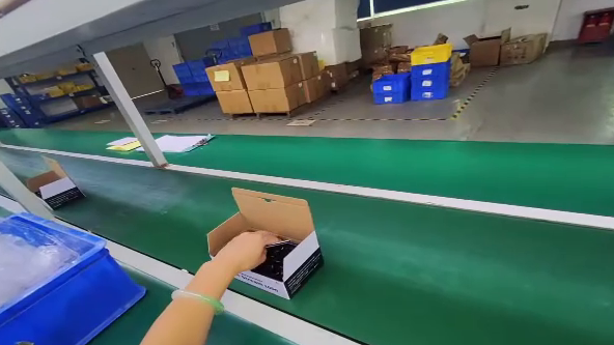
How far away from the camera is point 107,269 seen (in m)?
0.476

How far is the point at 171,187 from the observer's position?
3.314 feet

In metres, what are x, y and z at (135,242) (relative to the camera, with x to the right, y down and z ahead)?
(-0.412, 0.223, 0.727)

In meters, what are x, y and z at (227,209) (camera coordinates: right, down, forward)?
(-0.212, 0.127, 0.833)

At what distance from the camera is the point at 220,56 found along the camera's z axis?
5.091 meters

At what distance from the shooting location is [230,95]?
383.6cm

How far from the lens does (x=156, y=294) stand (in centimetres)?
55.3

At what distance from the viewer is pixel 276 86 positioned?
369.5 cm

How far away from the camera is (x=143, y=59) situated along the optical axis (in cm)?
751.5

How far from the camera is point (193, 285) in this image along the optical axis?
413 mm

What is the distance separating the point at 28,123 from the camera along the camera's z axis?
7087mm
